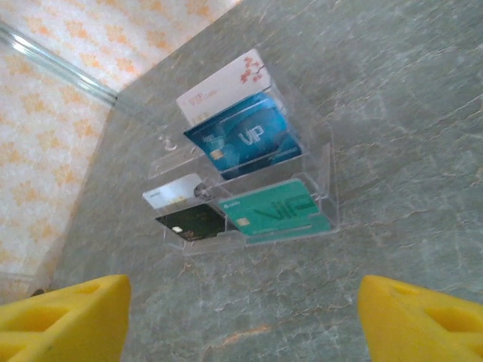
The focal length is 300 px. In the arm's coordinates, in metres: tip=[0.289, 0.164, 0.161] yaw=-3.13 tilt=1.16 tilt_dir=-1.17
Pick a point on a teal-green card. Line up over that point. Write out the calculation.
Teal-green card: pixel (275, 215)
Spot straight below the gripper: (397, 324)
Offset right in the image ≈ -0.067 m
Offset up in the image ≈ 0.087 m
Image right, in the arm's axes = (cos(yaw), sin(yaw)) = (cos(-3.13), sin(-3.13)) = (-1.000, -0.012)
Image up, in the arm's axes = (-sin(yaw), cos(yaw)) = (0.012, -1.000)
Move = offset right * image right + offset up * image up = -0.067 * (-1.000, -0.012) + 0.087 * (0.012, -1.000) = (0.068, -0.086) m
Target = tip + move = (0.289, 0.164) + (0.068, -0.086) = (0.357, 0.078) m
Distance to move = sqrt(0.068^2 + (-0.086)^2) = 0.110 m
Already lined up (within 0.02 m)? 0.110 >= 0.02, so no
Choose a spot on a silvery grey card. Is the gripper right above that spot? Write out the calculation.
Silvery grey card: pixel (173, 190)
Spot straight below the gripper: (397, 324)
Offset right in the image ≈ -0.163 m
Offset up in the image ≈ 0.130 m
Image right, in the arm's axes = (cos(yaw), sin(yaw)) = (cos(-3.13), sin(-3.13)) = (-1.000, -0.012)
Image up, in the arm's axes = (-sin(yaw), cos(yaw)) = (0.012, -1.000)
Move = offset right * image right + offset up * image up = -0.163 * (-1.000, -0.012) + 0.130 * (0.012, -1.000) = (0.165, -0.128) m
Target = tip + move = (0.289, 0.164) + (0.165, -0.128) = (0.454, 0.036) m
Distance to move = sqrt(0.165^2 + (-0.128)^2) = 0.209 m
Lined up (within 0.02 m)? 0.209 >= 0.02, so no
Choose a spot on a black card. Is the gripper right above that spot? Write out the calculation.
Black card: pixel (192, 220)
Spot straight below the gripper: (397, 324)
Offset right in the image ≈ -0.164 m
Offset up in the image ≈ 0.107 m
Image right, in the arm's axes = (cos(yaw), sin(yaw)) = (cos(-3.13), sin(-3.13)) = (-1.000, -0.012)
Image up, in the arm's axes = (-sin(yaw), cos(yaw)) = (0.012, -1.000)
Move = offset right * image right + offset up * image up = -0.164 * (-1.000, -0.012) + 0.107 * (0.012, -1.000) = (0.165, -0.105) m
Target = tip + move = (0.289, 0.164) + (0.165, -0.105) = (0.454, 0.059) m
Distance to move = sqrt(0.165^2 + (-0.105)^2) = 0.196 m
Lined up (within 0.02 m)? 0.196 >= 0.02, so no
